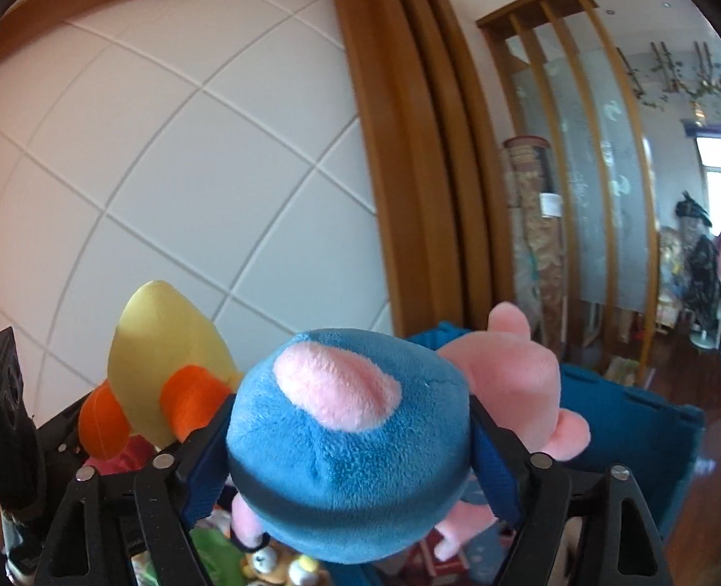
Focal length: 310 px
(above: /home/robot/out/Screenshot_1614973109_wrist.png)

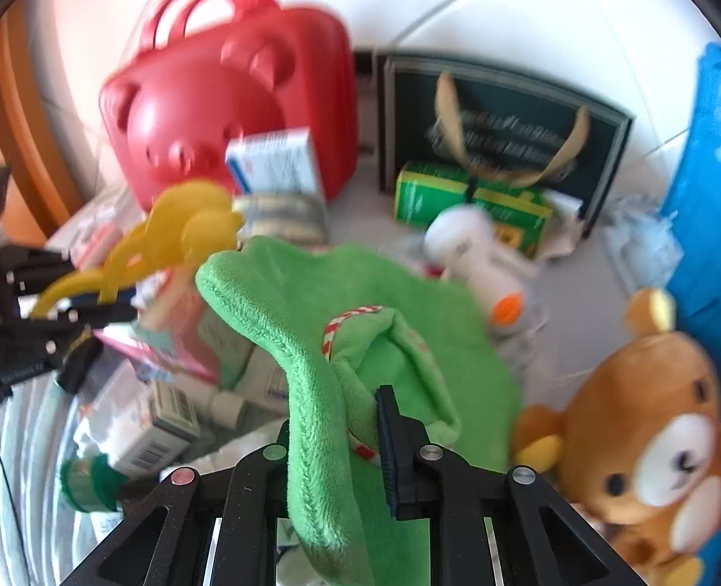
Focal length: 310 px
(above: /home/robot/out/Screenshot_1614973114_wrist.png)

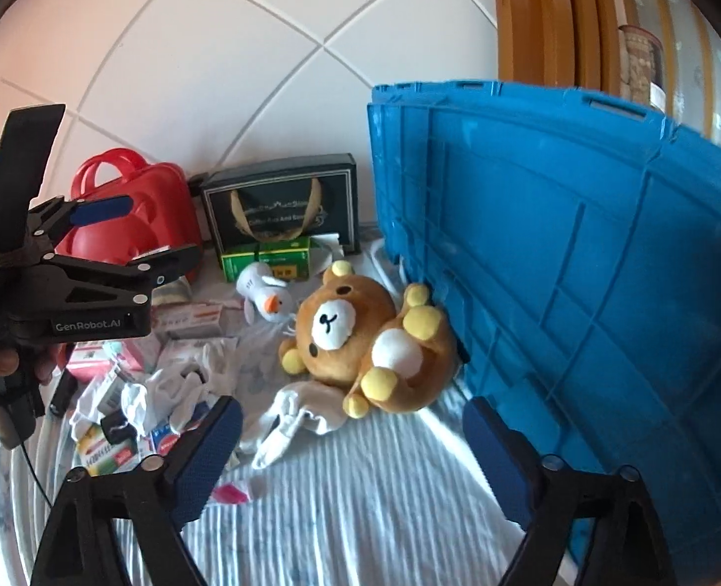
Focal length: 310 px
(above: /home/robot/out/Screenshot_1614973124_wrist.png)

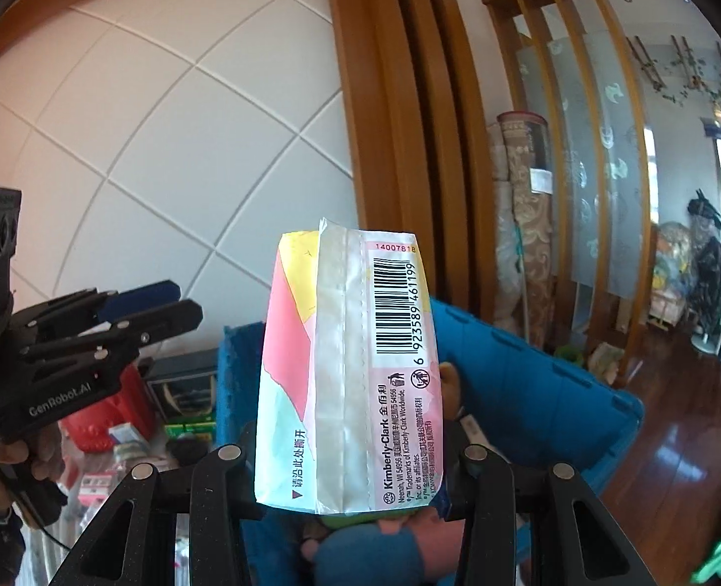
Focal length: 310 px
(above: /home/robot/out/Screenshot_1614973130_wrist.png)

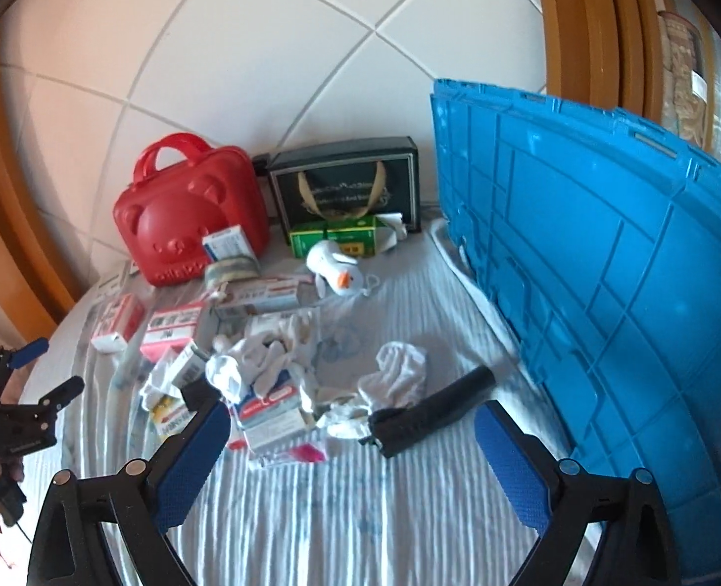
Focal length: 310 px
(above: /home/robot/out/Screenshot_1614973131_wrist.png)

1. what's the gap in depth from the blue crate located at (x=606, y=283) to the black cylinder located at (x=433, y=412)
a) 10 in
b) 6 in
b)
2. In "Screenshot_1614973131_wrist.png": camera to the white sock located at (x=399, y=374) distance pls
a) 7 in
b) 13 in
b)
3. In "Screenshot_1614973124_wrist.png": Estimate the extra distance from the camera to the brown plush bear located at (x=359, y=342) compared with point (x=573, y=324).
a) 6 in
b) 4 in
a)
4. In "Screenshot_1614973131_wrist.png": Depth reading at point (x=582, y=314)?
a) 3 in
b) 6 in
b)
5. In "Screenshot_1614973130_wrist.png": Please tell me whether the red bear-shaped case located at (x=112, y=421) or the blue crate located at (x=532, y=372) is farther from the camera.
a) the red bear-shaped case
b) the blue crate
a)
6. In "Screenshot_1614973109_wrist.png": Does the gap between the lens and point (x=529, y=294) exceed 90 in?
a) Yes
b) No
b)
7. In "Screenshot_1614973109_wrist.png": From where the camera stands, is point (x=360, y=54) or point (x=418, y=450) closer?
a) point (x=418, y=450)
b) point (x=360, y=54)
a)
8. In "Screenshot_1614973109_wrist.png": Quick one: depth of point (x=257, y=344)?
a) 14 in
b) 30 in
b)
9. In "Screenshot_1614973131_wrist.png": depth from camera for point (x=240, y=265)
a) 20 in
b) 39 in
a)
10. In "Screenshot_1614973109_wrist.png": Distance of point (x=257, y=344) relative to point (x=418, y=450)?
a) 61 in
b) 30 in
b)
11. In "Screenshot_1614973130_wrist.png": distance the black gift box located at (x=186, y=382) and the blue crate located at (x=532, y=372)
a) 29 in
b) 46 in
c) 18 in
a)
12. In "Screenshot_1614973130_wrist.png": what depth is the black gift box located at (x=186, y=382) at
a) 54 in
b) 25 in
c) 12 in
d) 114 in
b)
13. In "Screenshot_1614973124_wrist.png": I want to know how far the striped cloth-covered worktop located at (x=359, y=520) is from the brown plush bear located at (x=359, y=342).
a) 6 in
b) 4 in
a)
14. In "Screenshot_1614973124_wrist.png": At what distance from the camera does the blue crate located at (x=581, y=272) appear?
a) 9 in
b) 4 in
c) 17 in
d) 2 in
b)
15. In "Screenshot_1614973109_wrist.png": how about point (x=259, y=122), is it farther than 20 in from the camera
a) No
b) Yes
b)
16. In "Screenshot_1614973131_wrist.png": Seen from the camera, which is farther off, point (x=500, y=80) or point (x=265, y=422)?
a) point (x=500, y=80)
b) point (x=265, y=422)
a)
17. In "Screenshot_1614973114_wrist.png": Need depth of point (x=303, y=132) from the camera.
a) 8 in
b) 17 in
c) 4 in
a)
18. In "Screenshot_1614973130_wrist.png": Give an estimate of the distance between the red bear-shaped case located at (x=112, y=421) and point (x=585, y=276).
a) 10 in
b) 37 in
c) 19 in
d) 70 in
d)
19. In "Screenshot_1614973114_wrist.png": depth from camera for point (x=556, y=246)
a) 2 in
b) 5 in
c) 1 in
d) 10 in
d)
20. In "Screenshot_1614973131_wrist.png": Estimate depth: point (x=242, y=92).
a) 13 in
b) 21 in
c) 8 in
b)
